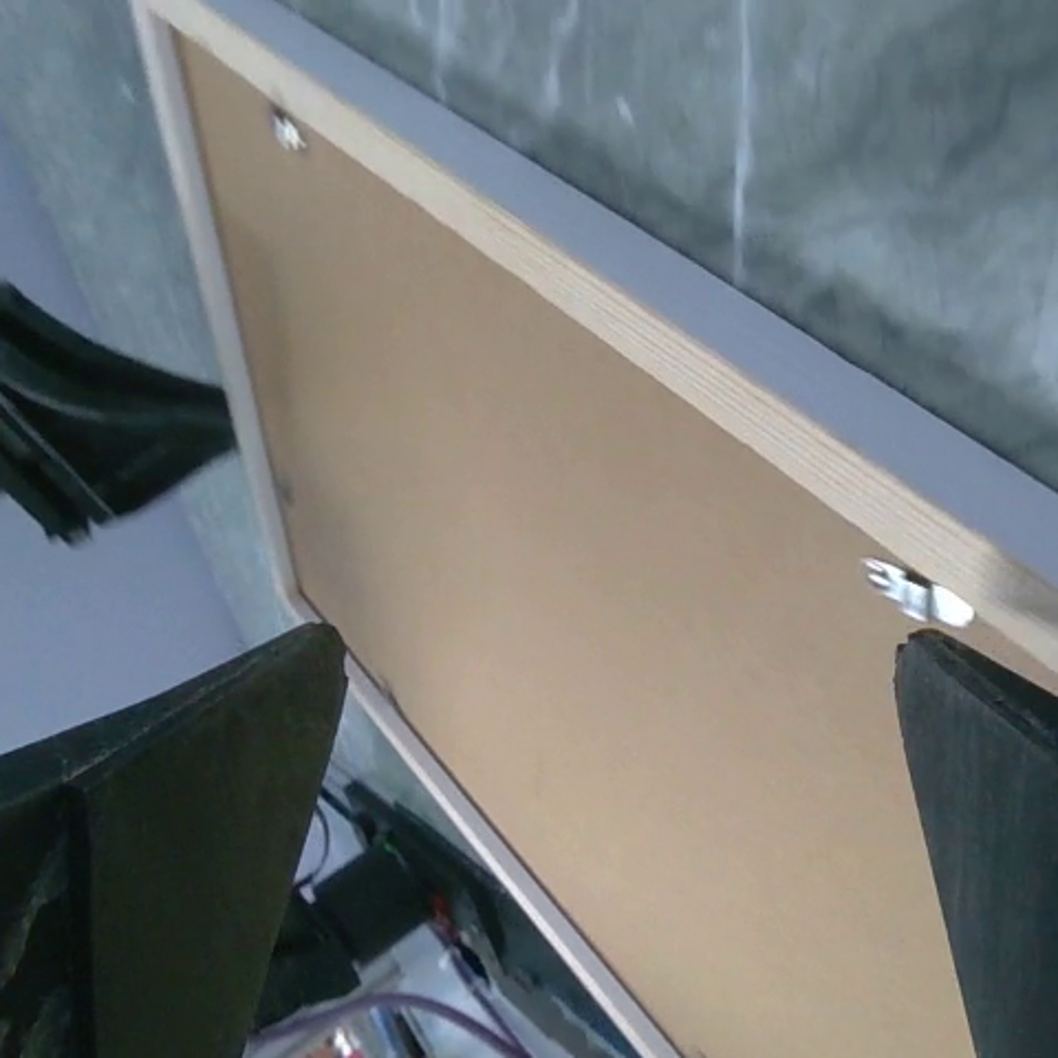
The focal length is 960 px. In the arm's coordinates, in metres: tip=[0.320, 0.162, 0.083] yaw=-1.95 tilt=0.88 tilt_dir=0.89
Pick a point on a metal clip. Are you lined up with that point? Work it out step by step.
Metal clip: at (929, 605)
Going straight down, the gripper lands at: (853, 508)
Offset right in the image: about 0.017 m
Offset up in the image: about -0.017 m
Image right, in the arm's axes = (cos(yaw), sin(yaw)) = (cos(-1.95), sin(-1.95)) = (-0.370, -0.929)
Image up, in the arm's axes = (-sin(yaw), cos(yaw)) = (0.929, -0.370)
Move = offset right * image right + offset up * image up = 0.017 * (-0.370, -0.929) + (-0.017) * (0.929, -0.370) = (-0.022, -0.010) m
Target = tip + move = (0.320, 0.162) + (-0.022, -0.010) = (0.298, 0.152) m
Distance to move = sqrt((-0.022)^2 + (-0.010)^2) = 0.024 m
Lined up (within 0.02 m)? 0.024 >= 0.02, so no
